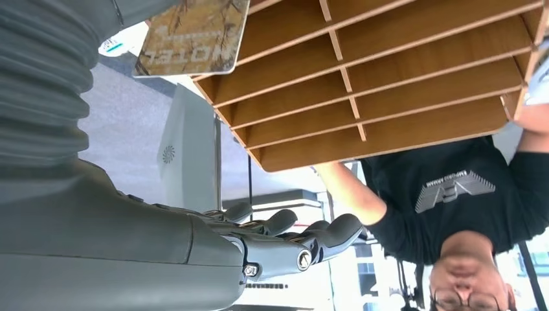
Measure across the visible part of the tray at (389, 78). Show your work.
Physical size ≈ 20.8 cm
Edges: (197, 86), (526, 86)
Size in pixels = 526 - 197 = 329 px
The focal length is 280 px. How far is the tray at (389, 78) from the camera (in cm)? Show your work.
Depth = focal length · physical size / size in pixels = 280 · 20.8 / 329 = 17.7 cm
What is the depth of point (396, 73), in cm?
17.8
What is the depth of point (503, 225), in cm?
70.0
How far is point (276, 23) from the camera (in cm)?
16.9
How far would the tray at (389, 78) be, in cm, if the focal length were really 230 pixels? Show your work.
Depth = focal length · physical size / size in pixels = 230 · 20.8 / 329 = 14.5 cm
